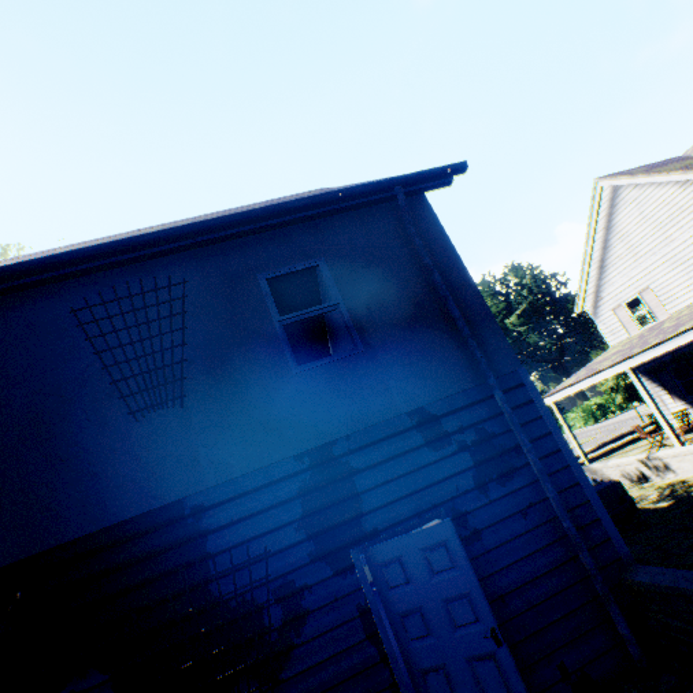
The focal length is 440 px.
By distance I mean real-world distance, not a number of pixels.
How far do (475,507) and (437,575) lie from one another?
106 cm

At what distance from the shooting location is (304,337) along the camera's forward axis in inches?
609

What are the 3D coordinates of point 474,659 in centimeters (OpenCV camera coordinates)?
(128, 315, 457)

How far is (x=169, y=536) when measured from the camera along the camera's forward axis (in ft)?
16.1

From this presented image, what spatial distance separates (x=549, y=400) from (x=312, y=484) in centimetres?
1868

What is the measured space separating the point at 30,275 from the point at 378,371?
4.67m

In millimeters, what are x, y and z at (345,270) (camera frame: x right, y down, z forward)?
(-15, -1144, 6516)

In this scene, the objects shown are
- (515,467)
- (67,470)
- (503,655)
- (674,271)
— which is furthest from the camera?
(674,271)

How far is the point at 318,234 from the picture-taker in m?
6.68

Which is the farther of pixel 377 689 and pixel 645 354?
pixel 645 354

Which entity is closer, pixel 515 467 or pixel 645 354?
pixel 515 467

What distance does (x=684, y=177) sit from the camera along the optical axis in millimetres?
16957

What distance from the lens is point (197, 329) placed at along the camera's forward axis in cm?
583

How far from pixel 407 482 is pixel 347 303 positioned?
8.38ft

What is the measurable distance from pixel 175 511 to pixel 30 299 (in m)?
3.40

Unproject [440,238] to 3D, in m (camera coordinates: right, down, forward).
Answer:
(1.49, -1.73, 6.99)

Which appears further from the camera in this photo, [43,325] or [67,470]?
[43,325]

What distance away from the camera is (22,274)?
17.6 feet

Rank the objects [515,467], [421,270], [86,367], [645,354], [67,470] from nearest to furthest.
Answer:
[67,470] → [86,367] → [515,467] → [421,270] → [645,354]

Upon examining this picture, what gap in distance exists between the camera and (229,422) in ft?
17.9

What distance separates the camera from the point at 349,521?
525 centimetres

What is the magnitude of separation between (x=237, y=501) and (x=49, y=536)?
6.55ft

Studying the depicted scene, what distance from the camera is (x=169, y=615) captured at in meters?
4.64
